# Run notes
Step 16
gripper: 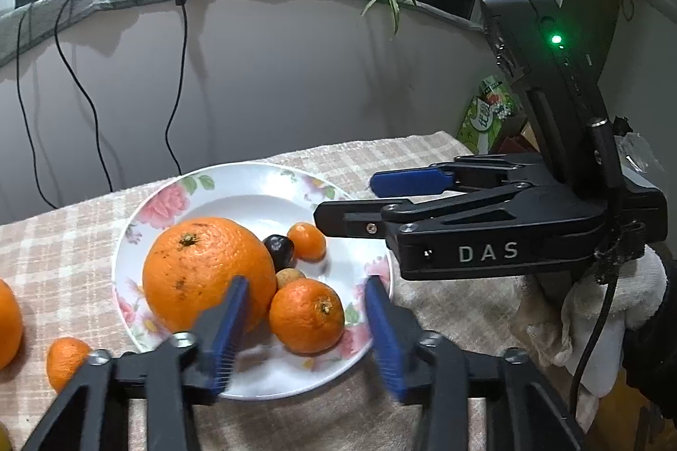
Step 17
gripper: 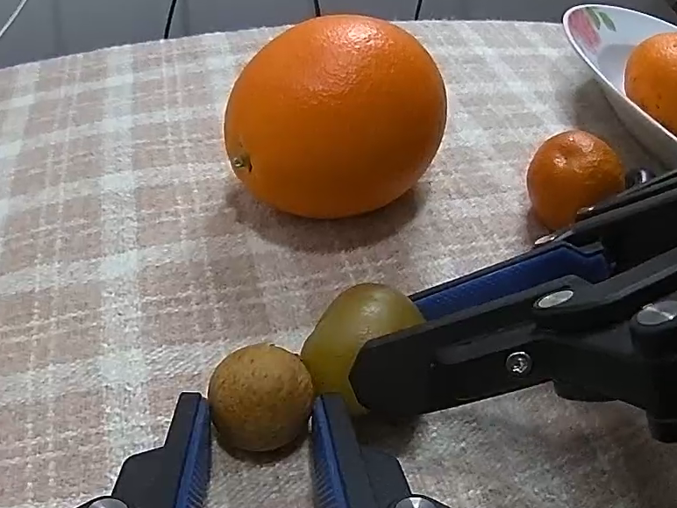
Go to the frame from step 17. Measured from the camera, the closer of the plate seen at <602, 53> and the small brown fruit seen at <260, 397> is the small brown fruit.
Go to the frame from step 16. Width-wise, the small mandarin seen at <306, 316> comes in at 39 mm.
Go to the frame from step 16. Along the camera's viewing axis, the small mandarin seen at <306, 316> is 133 mm out.
